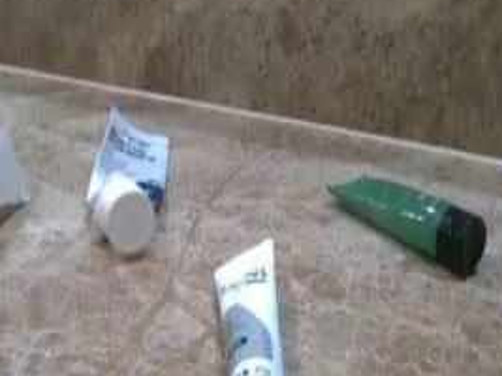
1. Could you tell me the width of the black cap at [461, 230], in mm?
Roughly 26 mm
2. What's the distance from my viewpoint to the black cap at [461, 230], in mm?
Roughly 332 mm
